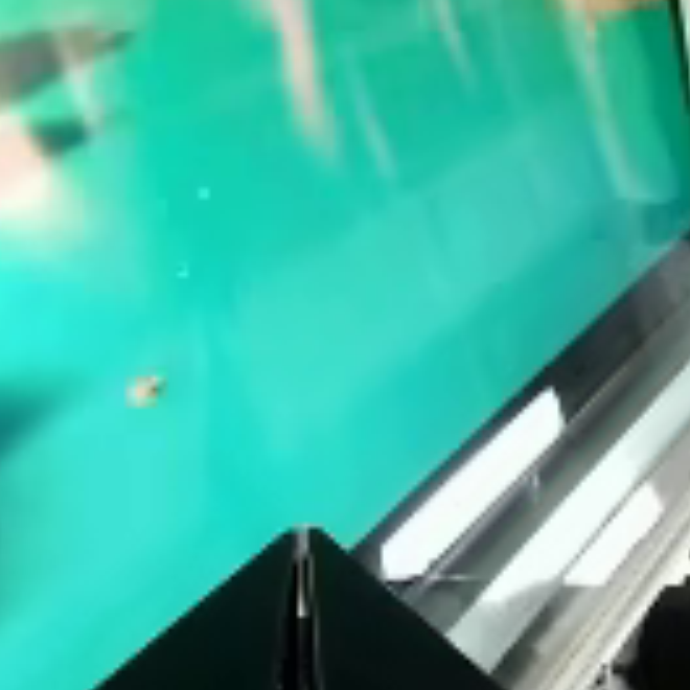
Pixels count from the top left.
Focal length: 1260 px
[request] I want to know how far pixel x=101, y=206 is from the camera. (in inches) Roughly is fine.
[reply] 20
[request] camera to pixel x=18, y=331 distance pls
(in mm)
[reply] 467
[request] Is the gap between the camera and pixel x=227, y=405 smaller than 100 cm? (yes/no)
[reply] yes
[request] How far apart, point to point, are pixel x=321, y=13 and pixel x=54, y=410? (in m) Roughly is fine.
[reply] 0.24
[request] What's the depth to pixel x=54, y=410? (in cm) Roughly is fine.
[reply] 48
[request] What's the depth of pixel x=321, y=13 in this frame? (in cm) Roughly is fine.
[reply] 60
